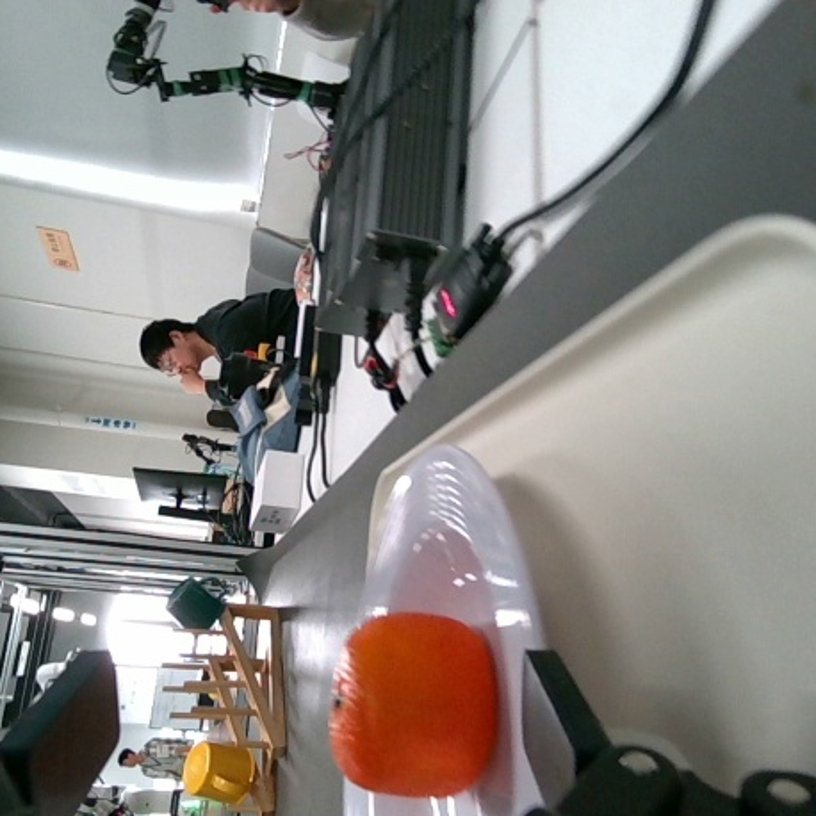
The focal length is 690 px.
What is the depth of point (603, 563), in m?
0.208
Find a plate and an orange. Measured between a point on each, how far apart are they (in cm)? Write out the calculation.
Plate: at (448, 560), depth ~ 33.8 cm
Orange: at (412, 720), depth ~ 24.8 cm
Difference across the image ~ 4.8 cm
Depth difference = 33.8 - 24.8 = 9.0 cm
Distance = sqrt(difference across the image**2 + depth difference**2) = sqrt(4.8**2 + 9.0**2) = 10.2 cm
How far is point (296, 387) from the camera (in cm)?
117.7
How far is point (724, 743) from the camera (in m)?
0.151
